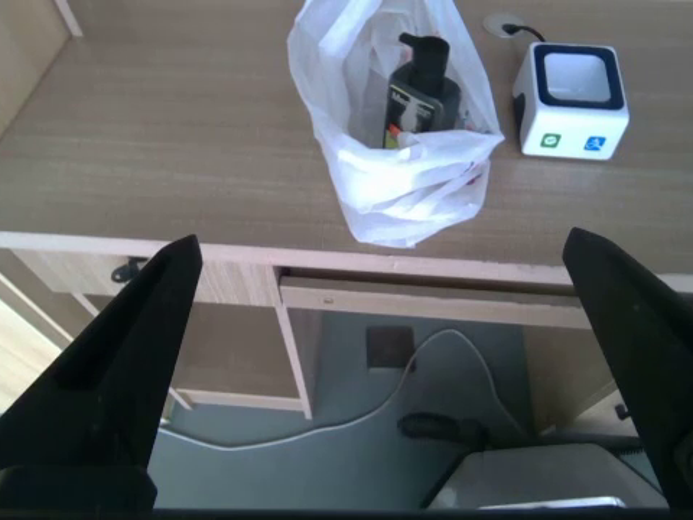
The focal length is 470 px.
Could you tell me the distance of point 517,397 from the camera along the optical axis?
3.569ft

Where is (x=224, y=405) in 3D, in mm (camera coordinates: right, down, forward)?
(-278, 334, 1081)

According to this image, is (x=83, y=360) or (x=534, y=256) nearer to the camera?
(x=83, y=360)

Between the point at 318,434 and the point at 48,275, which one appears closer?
the point at 48,275

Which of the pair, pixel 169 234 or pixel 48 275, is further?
pixel 48 275

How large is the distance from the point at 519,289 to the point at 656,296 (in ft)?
1.538

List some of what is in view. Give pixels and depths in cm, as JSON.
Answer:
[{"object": "bag", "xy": [402, 159], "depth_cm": 37.7}]

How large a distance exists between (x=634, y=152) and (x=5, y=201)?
67.2 centimetres

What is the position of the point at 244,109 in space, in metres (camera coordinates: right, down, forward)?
(-0.120, -0.178, 0.564)

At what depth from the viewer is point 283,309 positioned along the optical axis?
0.625 meters

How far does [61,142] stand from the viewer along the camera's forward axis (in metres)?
0.528

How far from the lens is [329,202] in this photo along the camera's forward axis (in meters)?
0.481

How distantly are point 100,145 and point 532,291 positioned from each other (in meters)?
0.513

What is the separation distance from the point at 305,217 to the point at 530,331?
0.848m

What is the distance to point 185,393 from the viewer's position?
99.8 centimetres

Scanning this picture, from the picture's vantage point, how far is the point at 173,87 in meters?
0.586

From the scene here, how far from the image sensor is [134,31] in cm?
65.7

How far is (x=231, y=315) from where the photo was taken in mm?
1062
